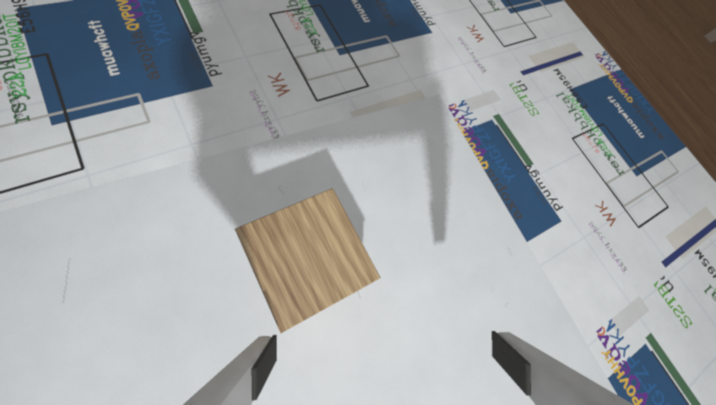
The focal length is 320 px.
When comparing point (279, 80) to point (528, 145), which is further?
point (528, 145)

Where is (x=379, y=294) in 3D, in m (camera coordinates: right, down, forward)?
(0.013, 0.057, 0.197)

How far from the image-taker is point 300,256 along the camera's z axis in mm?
146

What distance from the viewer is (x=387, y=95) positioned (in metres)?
0.25

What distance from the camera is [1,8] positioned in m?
0.21

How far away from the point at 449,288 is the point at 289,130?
0.496 feet

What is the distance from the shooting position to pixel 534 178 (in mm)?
255

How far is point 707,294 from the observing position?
0.25 metres

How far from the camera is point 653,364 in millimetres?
219

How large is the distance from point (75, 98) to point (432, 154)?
0.780 feet

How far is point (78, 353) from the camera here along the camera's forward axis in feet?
0.51

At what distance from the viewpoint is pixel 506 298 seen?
0.700 ft

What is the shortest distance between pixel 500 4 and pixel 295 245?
331 mm

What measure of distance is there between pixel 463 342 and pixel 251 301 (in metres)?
0.13

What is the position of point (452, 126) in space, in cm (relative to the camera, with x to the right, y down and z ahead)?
(7.5, -6.0, 25.5)

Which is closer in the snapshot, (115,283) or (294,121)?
(115,283)

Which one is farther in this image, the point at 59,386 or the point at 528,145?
the point at 528,145
